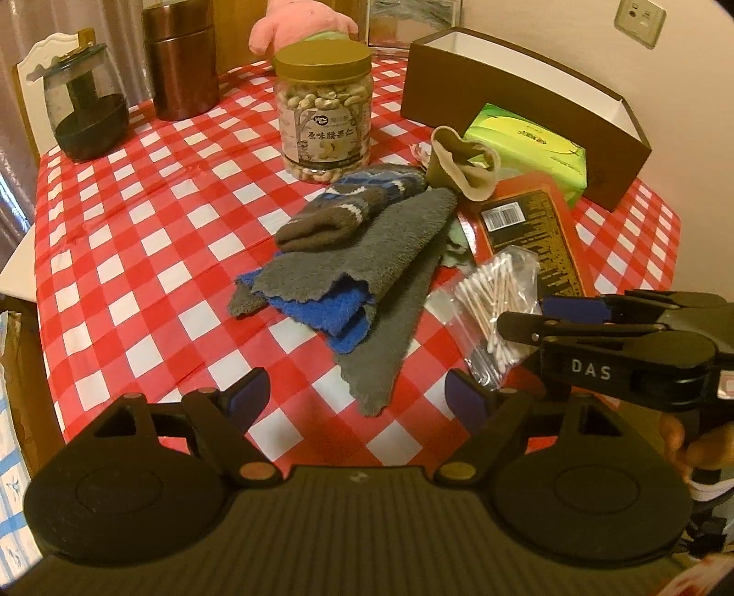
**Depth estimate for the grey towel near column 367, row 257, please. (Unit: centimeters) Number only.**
20.5

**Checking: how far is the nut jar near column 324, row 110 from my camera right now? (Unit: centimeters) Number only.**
28.0

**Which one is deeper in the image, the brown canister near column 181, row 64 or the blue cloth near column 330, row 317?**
brown canister

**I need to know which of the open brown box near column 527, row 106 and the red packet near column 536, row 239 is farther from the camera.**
open brown box

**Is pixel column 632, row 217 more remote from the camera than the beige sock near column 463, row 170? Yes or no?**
Yes

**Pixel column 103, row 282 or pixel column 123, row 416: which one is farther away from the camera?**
pixel column 103, row 282

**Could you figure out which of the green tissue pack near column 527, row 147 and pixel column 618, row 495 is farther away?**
green tissue pack near column 527, row 147

